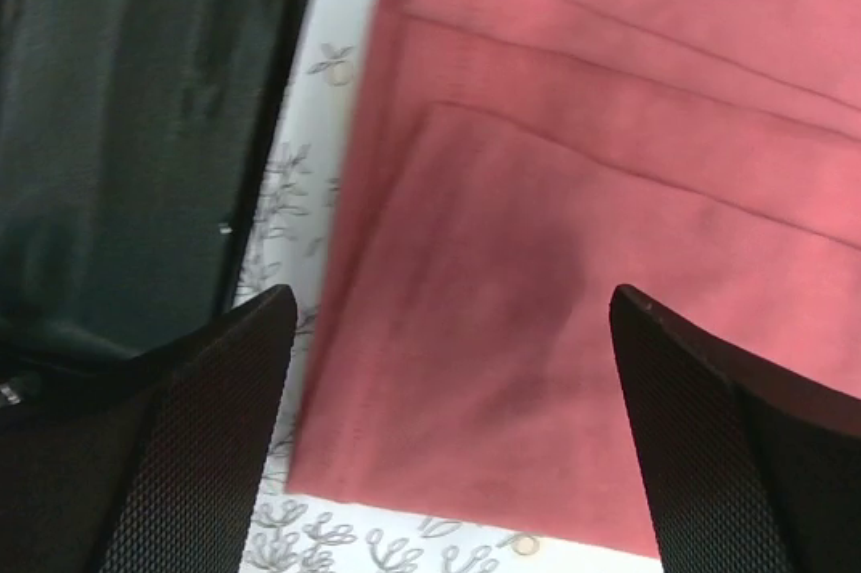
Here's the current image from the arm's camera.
Input: Along the approach direction, how far is the cloth at (665,2) past the fingertips?
a) 3.4 cm
b) 9.1 cm
c) 5.6 cm
Output: c) 5.6 cm
Input: Is the cloth at (665,2) on the left or right of the gripper as seen in the photo?
a) left
b) right
Output: b) right
